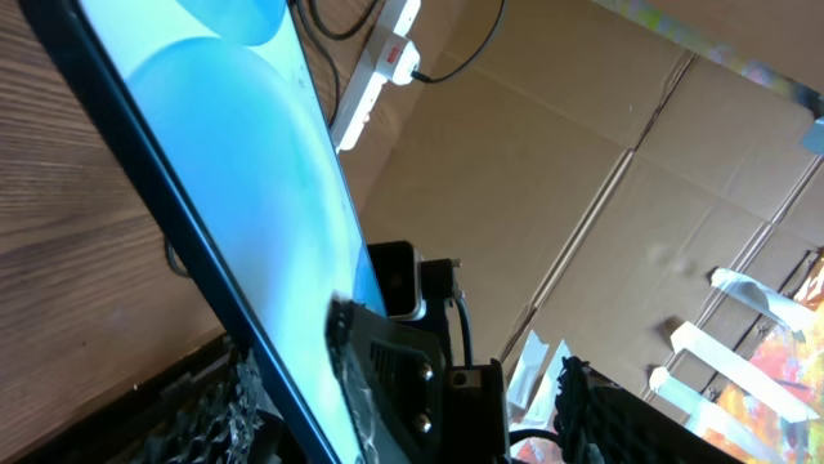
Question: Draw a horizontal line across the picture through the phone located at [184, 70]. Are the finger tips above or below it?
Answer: Below

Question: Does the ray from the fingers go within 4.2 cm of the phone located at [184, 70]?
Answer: No

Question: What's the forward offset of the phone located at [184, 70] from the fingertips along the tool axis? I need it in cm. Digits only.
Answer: 1.0

